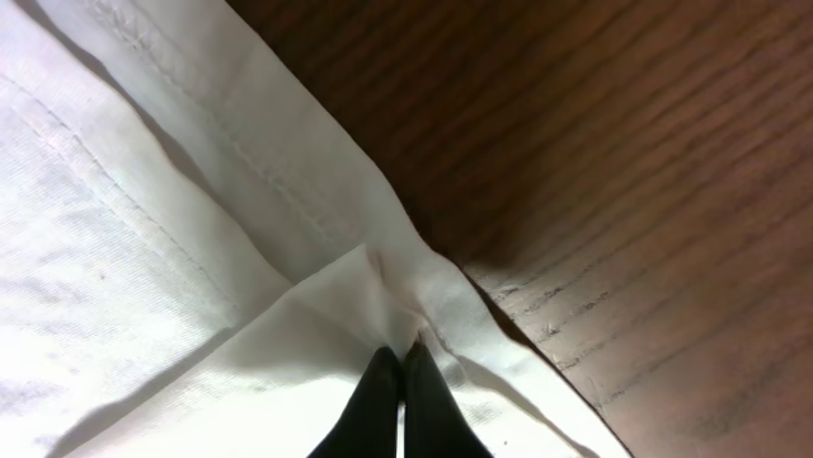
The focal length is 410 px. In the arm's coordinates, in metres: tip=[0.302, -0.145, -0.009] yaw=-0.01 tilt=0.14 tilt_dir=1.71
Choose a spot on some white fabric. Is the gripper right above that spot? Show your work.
White fabric: pixel (145, 82)
Where the gripper would land: (402, 368)
Error right in the picture ≈ -0.051 m
Error up in the picture ≈ 0.064 m
Picture right, in the arm's axes = (cos(yaw), sin(yaw)) = (cos(-0.01), sin(-0.01)) = (1.000, -0.010)
Picture up, in the arm's axes = (-sin(yaw), cos(yaw)) = (0.010, 1.000)
Move = error right × picture right + error up × picture up = -0.051 × (1.000, -0.010) + 0.064 × (0.010, 1.000) = (-0.050, 0.065) m
Goal = tip + move = (0.302, -0.145) + (-0.050, 0.065) = (0.252, -0.080) m
Length of the move = √((-0.050)² + 0.065²) = 0.082 m
Lined up (within 0.02 m)? 0.082 ≥ 0.02, so no
